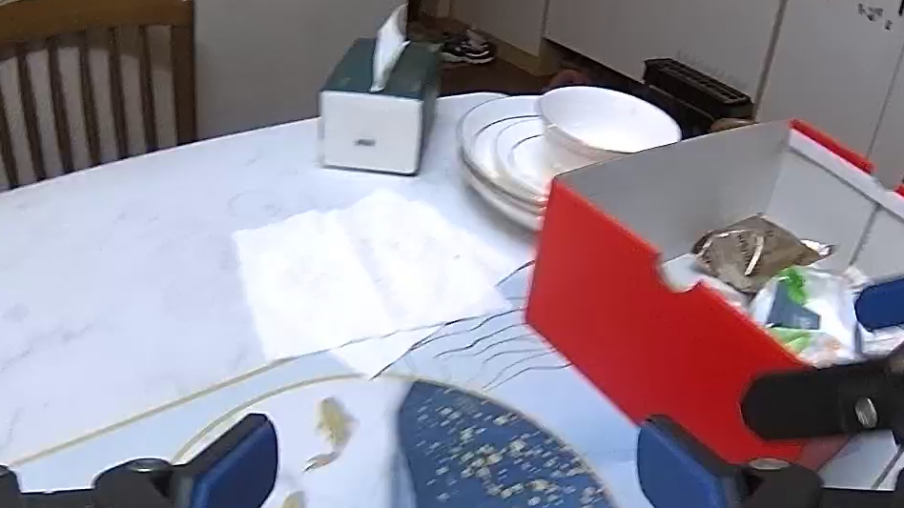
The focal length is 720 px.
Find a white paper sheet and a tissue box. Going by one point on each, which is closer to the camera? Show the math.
White paper sheet: at (362, 269), depth: about 49.8 cm
Tissue box: at (381, 116), depth: about 58.6 cm
Comparison: 49.8 < 58.6
Answer: white paper sheet
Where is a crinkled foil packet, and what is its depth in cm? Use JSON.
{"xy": [758, 245], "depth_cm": 49.4}
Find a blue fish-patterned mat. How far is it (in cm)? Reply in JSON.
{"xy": [515, 507], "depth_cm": 35.3}
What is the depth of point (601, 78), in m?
2.69
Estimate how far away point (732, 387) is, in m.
0.34
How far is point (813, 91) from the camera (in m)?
1.92
